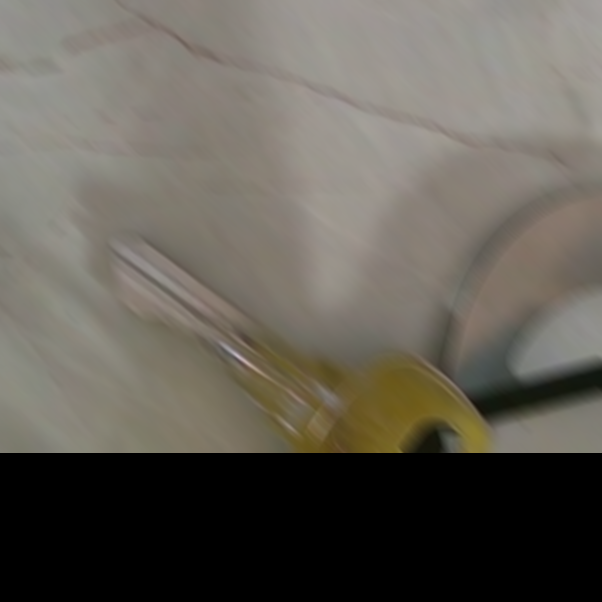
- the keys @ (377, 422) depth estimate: 9 centimeters
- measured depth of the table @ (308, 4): 10 centimeters
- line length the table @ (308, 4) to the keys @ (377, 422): 5 centimeters
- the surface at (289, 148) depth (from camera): 10 centimeters
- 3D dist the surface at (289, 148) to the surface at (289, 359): 3 centimeters
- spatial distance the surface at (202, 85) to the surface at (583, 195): 6 centimeters
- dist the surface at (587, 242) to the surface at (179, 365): 6 centimeters
